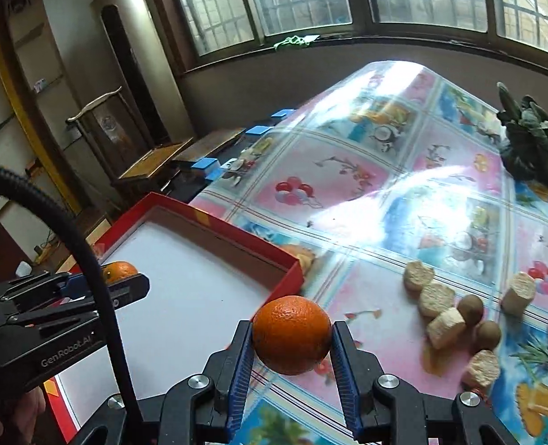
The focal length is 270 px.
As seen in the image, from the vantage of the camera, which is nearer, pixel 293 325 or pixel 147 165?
pixel 293 325

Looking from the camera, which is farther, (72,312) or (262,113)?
(262,113)

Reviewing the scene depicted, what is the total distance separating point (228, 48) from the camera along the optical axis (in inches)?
61.78

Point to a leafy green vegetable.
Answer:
[533,145]

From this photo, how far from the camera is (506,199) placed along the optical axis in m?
0.246

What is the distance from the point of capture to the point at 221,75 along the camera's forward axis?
1.580 metres

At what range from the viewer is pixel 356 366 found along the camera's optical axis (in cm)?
8.0

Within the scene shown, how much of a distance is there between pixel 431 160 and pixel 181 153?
134.3cm

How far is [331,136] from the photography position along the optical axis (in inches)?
14.21

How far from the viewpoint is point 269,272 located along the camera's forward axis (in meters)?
0.250

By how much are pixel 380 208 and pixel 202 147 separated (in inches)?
50.28

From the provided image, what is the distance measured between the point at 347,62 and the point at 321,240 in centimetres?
120.7

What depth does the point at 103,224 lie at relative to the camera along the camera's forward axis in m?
1.495

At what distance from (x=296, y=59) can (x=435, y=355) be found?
1464mm

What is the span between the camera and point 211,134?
5.010ft

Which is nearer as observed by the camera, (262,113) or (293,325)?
(293,325)

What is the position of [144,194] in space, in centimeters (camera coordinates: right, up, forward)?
(-74.2, 17.7, 144.6)

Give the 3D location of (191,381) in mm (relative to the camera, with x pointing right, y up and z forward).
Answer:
(-27, -48, 72)
